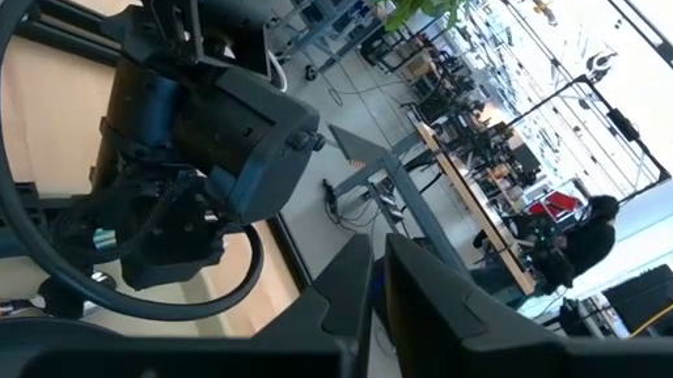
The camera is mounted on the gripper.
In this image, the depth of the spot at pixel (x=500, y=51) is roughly 453 cm.
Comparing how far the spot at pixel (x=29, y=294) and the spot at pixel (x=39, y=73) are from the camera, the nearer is the spot at pixel (x=29, y=294).
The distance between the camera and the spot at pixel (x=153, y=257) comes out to 25 cm.
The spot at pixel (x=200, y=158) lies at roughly 24 cm from the camera.
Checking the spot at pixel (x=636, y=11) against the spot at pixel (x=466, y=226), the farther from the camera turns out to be the spot at pixel (x=636, y=11).
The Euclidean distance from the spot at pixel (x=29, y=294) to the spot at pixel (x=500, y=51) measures 494 cm.
